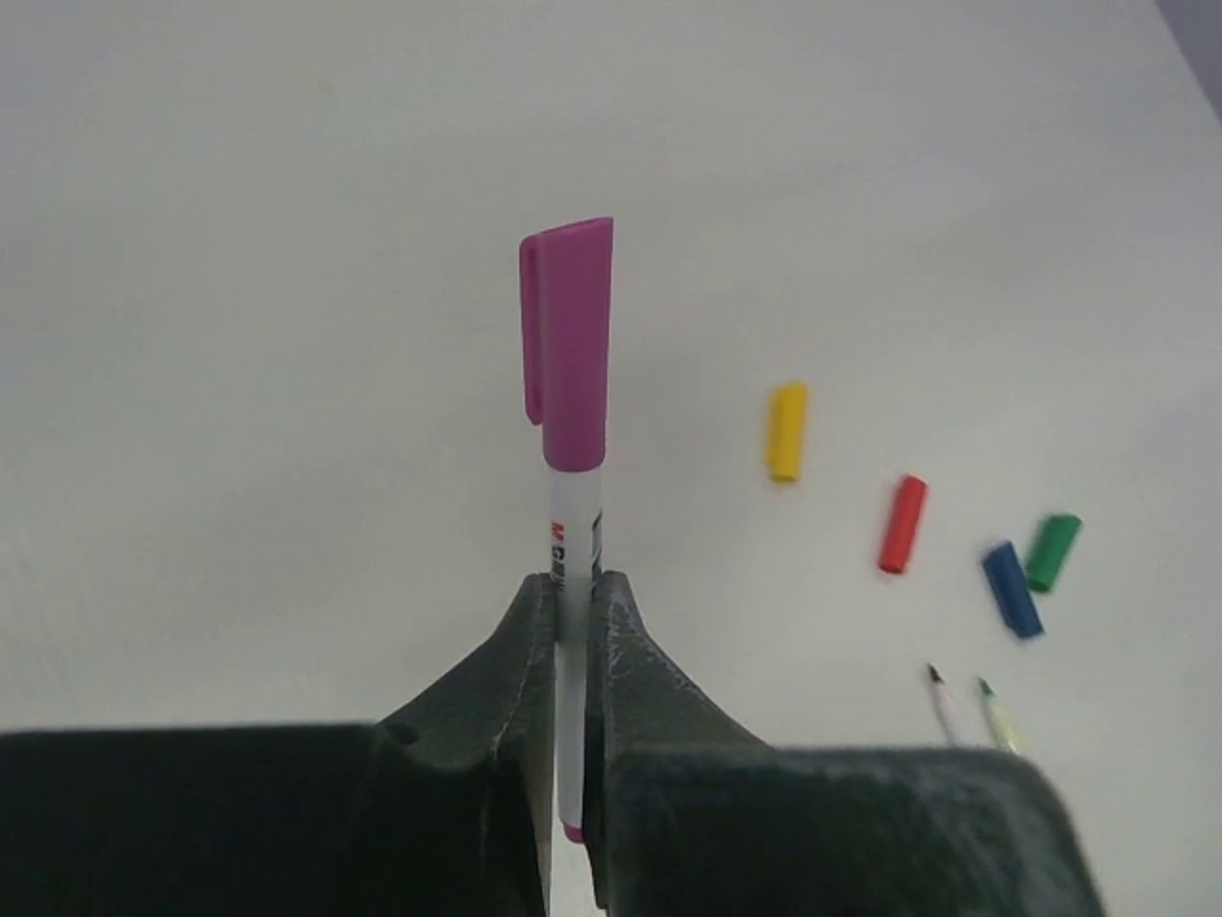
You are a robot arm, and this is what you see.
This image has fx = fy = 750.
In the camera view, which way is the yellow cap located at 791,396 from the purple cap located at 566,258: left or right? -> right
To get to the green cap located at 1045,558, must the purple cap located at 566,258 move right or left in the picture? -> right
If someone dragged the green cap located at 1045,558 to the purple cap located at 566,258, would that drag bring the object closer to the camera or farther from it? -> closer
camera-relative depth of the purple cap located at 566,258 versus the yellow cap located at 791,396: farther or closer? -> closer
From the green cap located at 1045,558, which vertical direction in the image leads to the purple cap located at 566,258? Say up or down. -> up
